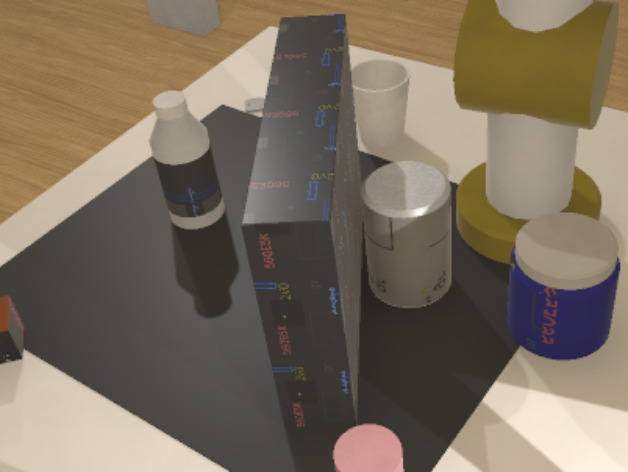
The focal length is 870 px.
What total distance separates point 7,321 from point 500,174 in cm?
44.0

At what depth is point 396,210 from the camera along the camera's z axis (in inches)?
27.12

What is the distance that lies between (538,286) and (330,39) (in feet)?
0.85

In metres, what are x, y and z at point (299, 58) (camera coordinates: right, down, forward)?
(-0.012, -0.140, 0.693)

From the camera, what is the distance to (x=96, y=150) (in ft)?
8.63

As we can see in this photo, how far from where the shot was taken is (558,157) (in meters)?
0.73

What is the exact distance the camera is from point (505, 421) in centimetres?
65.9

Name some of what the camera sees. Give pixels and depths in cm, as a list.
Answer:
- cup (383, 105): 90.1 cm
- box (308, 224): 53.9 cm

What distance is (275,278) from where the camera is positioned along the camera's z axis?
57.2 cm

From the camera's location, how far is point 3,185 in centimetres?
254.5

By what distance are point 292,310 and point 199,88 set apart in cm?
56.1

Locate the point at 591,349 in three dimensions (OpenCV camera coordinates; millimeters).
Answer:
(221, 90, 684)

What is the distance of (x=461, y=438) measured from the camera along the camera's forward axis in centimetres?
65.2

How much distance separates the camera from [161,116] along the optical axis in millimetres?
805
